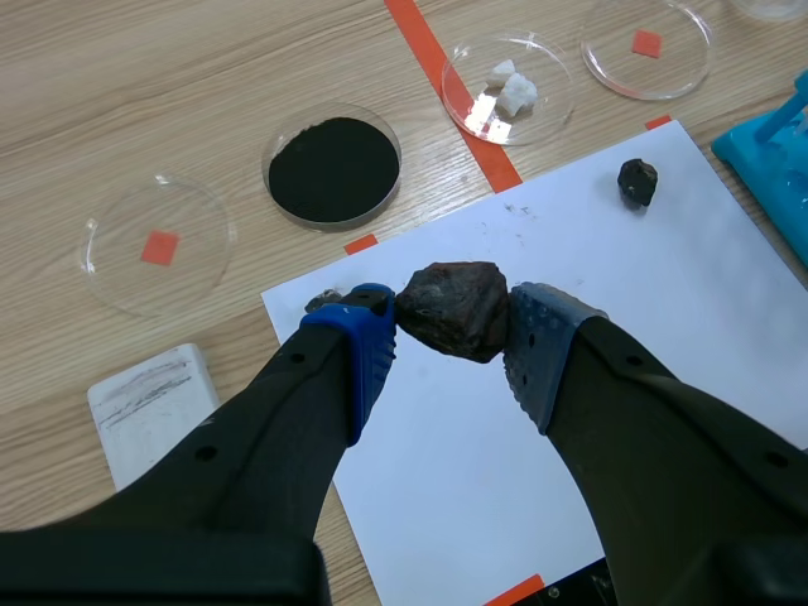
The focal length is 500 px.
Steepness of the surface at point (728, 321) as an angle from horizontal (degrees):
0
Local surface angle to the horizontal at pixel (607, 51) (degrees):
1
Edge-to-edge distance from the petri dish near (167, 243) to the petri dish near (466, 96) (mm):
161
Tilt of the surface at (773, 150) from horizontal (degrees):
7
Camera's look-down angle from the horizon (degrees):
71
